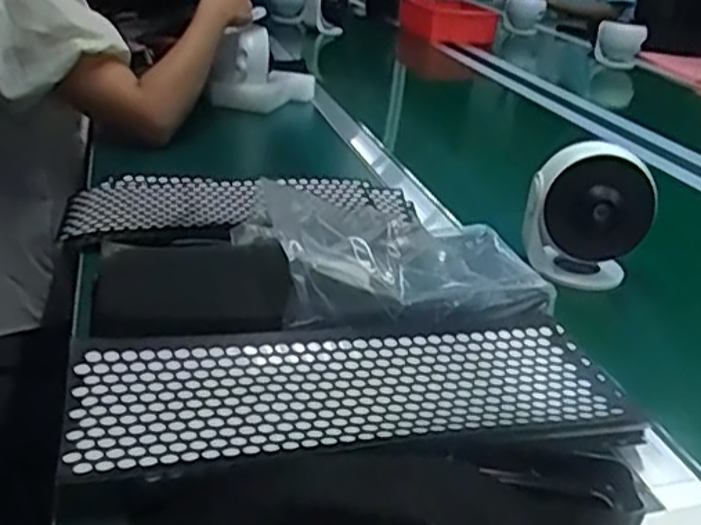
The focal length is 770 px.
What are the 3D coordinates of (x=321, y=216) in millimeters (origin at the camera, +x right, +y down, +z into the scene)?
(-26, -41, 694)

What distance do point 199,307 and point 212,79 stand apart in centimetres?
60.8

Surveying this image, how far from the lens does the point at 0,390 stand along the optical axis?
163.9 centimetres

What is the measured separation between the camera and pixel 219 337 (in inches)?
21.58

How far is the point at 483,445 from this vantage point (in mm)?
459

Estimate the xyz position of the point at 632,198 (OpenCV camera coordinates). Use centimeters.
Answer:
(26.7, -6.1, 72.2)

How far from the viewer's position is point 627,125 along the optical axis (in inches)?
76.93

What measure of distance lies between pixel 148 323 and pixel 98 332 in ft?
0.112

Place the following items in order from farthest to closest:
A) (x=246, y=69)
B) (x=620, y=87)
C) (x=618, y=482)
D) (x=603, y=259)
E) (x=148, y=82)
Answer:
1. (x=620, y=87)
2. (x=246, y=69)
3. (x=148, y=82)
4. (x=603, y=259)
5. (x=618, y=482)

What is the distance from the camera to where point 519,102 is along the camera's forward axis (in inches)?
108.10

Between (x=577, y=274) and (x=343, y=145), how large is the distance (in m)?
0.698

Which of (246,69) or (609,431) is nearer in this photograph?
(609,431)

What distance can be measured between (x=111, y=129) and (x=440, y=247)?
22.88 inches

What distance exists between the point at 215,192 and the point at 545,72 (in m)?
2.199

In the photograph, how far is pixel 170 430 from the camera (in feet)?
1.527

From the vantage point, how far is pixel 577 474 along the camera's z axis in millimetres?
457

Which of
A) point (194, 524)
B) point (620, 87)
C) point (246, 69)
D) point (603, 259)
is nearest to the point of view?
point (194, 524)

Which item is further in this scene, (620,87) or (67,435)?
(620,87)

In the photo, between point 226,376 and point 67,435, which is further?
point 226,376

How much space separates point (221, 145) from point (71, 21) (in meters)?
0.284

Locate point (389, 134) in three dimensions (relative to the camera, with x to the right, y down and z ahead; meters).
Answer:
(0.118, -0.389, 2.351)

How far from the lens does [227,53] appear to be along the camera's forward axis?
1.106 meters

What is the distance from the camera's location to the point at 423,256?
25.13 inches
